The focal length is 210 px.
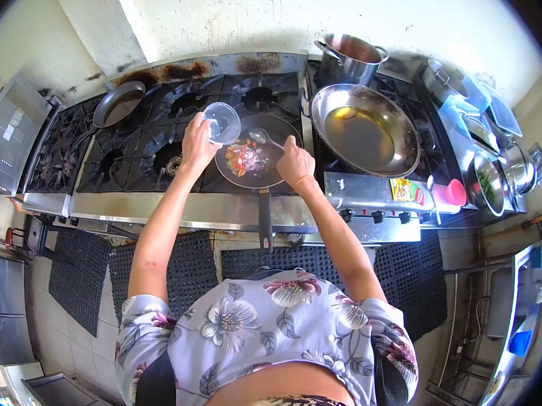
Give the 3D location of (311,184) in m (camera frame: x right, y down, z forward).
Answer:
(0.078, -0.037, 0.397)

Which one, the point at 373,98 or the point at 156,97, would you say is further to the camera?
the point at 156,97

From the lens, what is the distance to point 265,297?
0.776ft

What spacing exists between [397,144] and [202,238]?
125.7cm

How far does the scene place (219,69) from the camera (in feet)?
2.467

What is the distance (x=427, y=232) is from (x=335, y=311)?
1.763 m

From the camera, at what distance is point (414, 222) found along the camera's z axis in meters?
0.907

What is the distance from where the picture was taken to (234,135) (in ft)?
1.717

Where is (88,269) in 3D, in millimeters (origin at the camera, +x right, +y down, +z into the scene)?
(-1657, 595, 1283)

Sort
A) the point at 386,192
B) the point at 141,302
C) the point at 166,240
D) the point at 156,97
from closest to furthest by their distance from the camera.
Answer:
1. the point at 141,302
2. the point at 166,240
3. the point at 386,192
4. the point at 156,97

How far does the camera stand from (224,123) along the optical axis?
1.676ft

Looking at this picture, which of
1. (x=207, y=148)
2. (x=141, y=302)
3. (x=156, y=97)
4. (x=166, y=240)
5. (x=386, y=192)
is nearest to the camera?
(x=141, y=302)

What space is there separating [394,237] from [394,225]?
5.9cm

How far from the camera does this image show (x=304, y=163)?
413mm

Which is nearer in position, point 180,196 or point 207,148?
point 180,196

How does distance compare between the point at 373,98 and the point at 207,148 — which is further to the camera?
the point at 373,98

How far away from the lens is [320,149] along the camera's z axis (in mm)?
640

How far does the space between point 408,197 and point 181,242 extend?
135.7 centimetres

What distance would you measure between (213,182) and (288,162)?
279mm

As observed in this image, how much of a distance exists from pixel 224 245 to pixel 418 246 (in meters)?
1.527

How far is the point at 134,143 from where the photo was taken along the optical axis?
67.1 cm

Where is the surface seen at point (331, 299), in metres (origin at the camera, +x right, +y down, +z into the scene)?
(0.076, 0.117, 0.230)

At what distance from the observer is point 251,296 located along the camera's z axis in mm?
237
